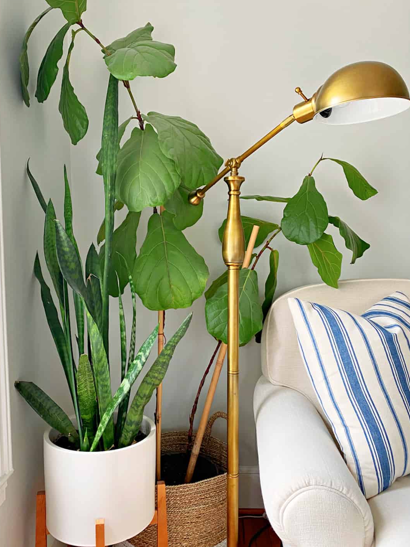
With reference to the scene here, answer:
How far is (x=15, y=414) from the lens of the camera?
1.28 meters

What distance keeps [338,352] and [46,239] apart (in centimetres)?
79

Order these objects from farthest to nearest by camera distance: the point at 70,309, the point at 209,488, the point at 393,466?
1. the point at 70,309
2. the point at 209,488
3. the point at 393,466

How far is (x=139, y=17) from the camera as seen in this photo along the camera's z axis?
5.83 ft

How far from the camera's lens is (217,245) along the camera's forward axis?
6.09 feet

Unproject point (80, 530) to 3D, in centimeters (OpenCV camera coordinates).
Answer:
(-29, 59, 118)

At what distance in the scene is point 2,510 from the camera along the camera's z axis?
46.9 inches

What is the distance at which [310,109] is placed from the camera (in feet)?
3.61

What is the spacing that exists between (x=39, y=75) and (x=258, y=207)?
860 millimetres

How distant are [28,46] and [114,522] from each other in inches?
49.4

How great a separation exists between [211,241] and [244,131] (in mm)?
411

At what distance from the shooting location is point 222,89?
1813mm

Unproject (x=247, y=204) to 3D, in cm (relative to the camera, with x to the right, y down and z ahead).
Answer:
(15, -25, 184)

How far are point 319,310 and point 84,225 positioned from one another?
926 mm

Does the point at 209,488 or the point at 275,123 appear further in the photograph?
the point at 275,123

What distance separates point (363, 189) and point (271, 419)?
30.6 inches

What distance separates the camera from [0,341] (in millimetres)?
1157

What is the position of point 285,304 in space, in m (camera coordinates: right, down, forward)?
(0.25, 0.10, 1.60)

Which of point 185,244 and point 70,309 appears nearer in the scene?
point 185,244

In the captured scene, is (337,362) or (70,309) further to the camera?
(70,309)

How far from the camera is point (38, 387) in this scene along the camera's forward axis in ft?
4.48

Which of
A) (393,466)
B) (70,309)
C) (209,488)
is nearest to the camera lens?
(393,466)

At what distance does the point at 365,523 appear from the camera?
1.01 metres
